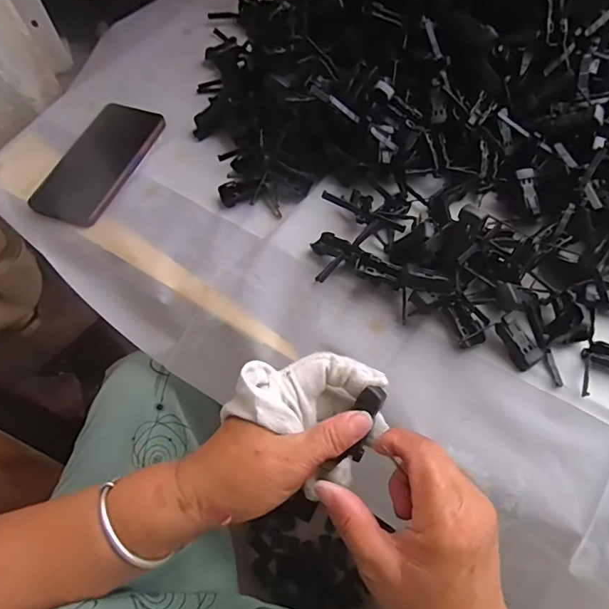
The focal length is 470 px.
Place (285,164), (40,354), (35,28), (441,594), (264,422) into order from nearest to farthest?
(441,594), (264,422), (285,164), (35,28), (40,354)

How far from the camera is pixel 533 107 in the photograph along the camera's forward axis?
474mm

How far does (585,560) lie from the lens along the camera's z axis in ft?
1.001

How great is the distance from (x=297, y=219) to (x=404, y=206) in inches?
4.22

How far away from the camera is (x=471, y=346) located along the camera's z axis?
0.399 metres

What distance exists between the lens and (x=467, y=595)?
0.220 meters

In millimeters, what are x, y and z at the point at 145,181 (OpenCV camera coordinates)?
(-168, -129, 534)

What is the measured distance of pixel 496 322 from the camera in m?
0.391

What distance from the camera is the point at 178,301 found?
0.455 meters

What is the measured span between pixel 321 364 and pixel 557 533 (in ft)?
0.701

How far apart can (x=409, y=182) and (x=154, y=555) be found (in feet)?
1.329

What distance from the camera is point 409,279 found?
15.84 inches

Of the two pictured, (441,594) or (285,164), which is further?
(285,164)

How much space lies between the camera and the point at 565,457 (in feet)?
1.106

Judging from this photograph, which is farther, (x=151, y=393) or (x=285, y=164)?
(x=285, y=164)

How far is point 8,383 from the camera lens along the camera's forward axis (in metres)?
0.826

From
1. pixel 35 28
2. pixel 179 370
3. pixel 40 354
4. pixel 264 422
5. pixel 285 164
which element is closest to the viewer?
pixel 264 422

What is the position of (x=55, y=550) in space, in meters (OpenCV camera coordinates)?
(-0.141, 0.142, 0.267)

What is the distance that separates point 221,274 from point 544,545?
0.347 meters

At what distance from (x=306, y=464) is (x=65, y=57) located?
2.251 feet

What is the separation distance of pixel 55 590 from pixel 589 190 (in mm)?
483

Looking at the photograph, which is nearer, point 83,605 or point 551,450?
point 83,605

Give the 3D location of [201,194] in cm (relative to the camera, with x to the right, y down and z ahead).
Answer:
(-10.7, -11.4, 52.1)
